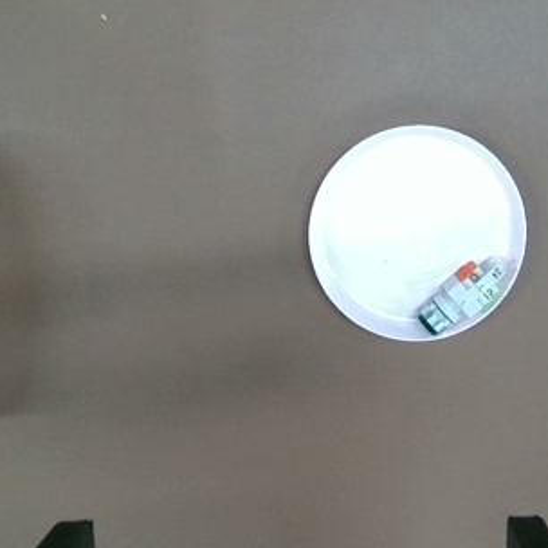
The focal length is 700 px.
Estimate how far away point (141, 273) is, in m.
0.619
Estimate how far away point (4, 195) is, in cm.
60.7
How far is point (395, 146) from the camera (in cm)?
58.9
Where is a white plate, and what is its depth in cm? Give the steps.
Location: (419, 202)
Endpoints: (309, 233), (525, 233)
Span in the image = 525 − 309 = 216 px
Actual span ≈ 18.5 cm
Depth = focal length × actual span ÷ span in the image = 700 × 18.5 ÷ 216 = 60.0 cm
